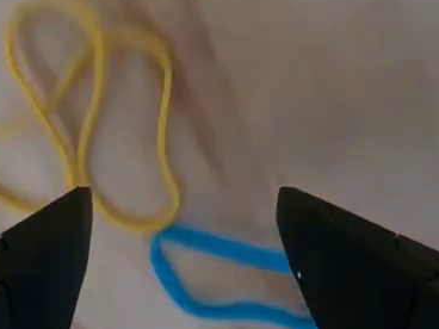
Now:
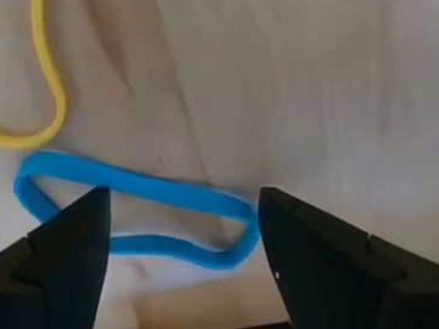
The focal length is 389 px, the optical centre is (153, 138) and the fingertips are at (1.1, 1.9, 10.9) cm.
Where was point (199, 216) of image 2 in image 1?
[286, 279]
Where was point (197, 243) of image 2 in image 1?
[287, 311]
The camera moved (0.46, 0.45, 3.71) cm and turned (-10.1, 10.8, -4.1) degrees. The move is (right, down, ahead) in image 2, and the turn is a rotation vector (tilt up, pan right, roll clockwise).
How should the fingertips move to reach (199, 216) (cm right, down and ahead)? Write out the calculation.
Same point in image 1: (286, 279)
Lens distortion: small
With the camera's turn undone = (286, 279) rotated by (10.1, -10.8, 4.1) degrees = (197, 207)
Parallax in y = 207 - 216 = -9 px, too small to triangulate
Depth by eye ~ 11.7 cm
Right of the camera = (x - centre x) * depth / focal length = (199 - 153) * 11.7 / 389 = 1.4 cm
Down from the camera = (y - centre y) * depth / focal length = (216 - 138) * 11.7 / 389 = 2.3 cm
Offset = (right, down, depth) - fingertips = (1.4, 2.3, 11.7) - (1.1, 1.9, 10.9) = (0.3, 0.4, 0.8) cm
Between the fingers? maybe
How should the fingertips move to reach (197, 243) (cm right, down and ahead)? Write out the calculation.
Same point in image 1: (287, 311)
Lens distortion: small, but there's too little parallax to triangulate reliably
Depth by eye ~ 12.4 cm
Right of the camera = (x - centre x) * depth / focal length = (197 - 153) * 12.4 / 389 = 1.4 cm
Down from the camera = (y - centre y) * depth / focal length = (243 - 138) * 12.4 / 389 = 3.3 cm
Offset = (right, down, depth) - fingertips = (1.4, 3.3, 12.4) - (1.1, 1.9, 10.9) = (0.3, 1.4, 1.5) cm
Between the fingers? no
